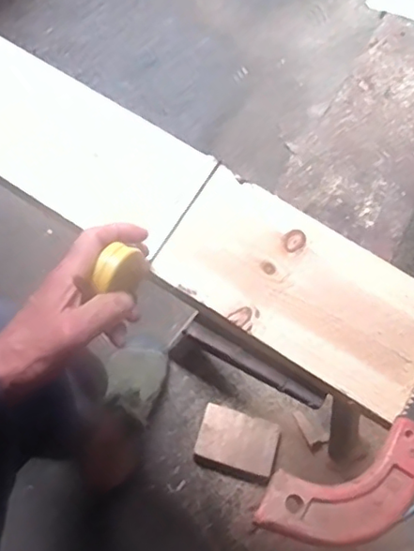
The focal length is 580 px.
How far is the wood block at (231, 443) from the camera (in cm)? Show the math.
Edge pixels: (198, 432), (275, 457)
Actual size: about 12.8 cm
Size in pixels = sqrt((275 - 198)^2 + (457 - 432)^2) = 81 px
Depth = focal length * actual size / size in pixels = 580 * 12.8 / 81 = 91.7 cm
